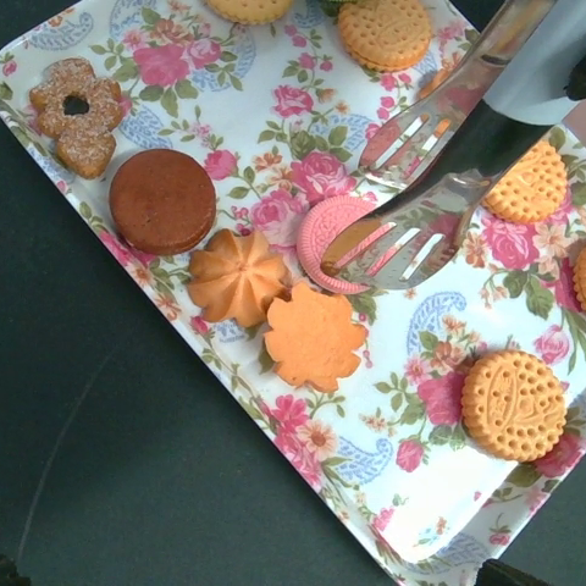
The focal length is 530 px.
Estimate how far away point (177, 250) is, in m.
0.223
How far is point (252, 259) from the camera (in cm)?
22.3
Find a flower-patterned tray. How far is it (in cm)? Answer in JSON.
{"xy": [458, 488], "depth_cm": 23.0}
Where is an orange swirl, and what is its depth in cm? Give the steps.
Position in the image: (239, 276)
Edge pixels: (201, 312), (270, 248)
Apparent size = sqrt((270 - 201)**2 + (312 - 248)**2) = 94 px
True size ~ 4.0 cm
Depth = focal length * true size / apparent size = 530 * 4.0 / 94 = 22.6 cm
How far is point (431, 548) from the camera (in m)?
0.223
